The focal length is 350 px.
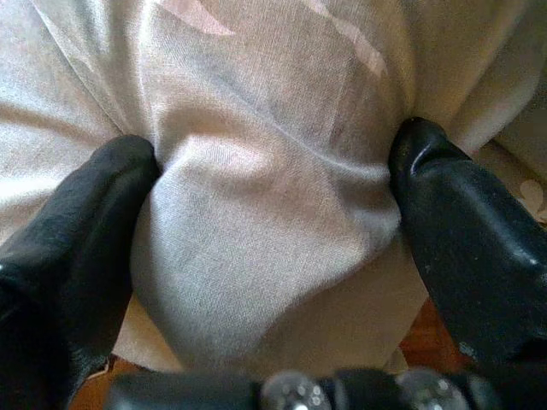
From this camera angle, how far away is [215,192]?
0.235 feet

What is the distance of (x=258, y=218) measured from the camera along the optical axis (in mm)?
71

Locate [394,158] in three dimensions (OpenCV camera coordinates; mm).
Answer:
(32, -11, 88)

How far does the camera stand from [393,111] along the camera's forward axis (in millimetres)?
85

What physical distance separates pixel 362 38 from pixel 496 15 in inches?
1.35

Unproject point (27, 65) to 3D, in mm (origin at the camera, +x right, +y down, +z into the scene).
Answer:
(-64, -36, 90)

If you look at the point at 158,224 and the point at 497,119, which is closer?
the point at 158,224

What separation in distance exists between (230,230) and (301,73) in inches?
1.44

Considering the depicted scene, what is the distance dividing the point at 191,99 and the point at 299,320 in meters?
0.052

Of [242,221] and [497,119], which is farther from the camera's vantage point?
[497,119]

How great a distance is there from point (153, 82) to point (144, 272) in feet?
0.138

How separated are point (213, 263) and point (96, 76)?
0.184ft

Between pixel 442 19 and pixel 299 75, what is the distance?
0.036 metres

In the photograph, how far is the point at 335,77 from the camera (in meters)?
0.074

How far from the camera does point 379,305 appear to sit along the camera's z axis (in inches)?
3.56

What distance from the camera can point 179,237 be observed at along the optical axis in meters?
0.070

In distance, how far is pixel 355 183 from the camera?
7.7 centimetres

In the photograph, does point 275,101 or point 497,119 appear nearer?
point 275,101

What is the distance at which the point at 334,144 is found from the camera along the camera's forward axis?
0.077 meters

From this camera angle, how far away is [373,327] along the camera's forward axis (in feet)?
0.299

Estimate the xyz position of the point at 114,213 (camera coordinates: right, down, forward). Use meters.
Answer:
(-0.031, 0.002, 0.067)
